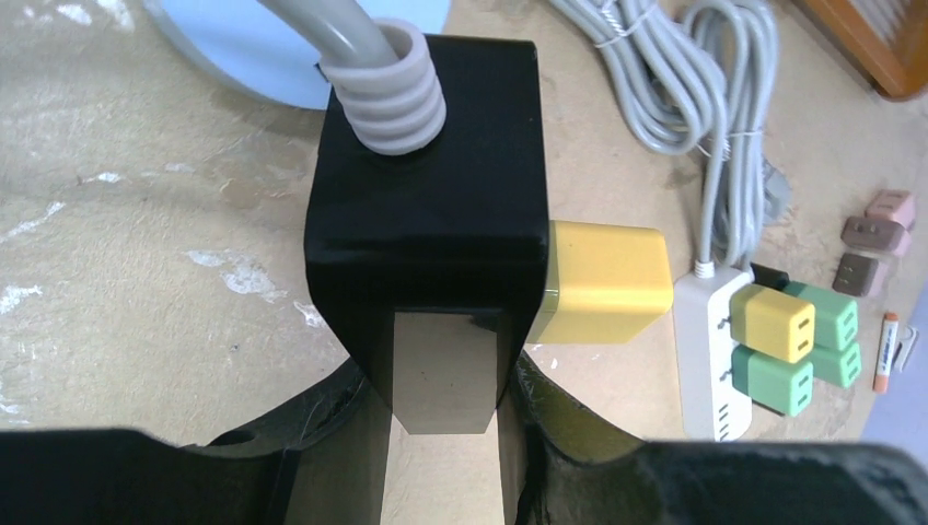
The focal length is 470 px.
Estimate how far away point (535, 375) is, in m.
0.106
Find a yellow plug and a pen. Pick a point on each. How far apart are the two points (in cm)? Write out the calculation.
Yellow plug: pixel (772, 316), depth ≈ 31.2 cm
Pen: pixel (891, 319), depth ≈ 58.3 cm
Difference across the image ≈ 32.7 cm
Depth difference = 58.3 − 31.2 = 27.1 cm
Total distance = √(difference across the image² + depth difference²) = √(32.7² + 27.1²) = 42.5 cm
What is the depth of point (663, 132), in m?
0.281
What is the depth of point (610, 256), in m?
0.126
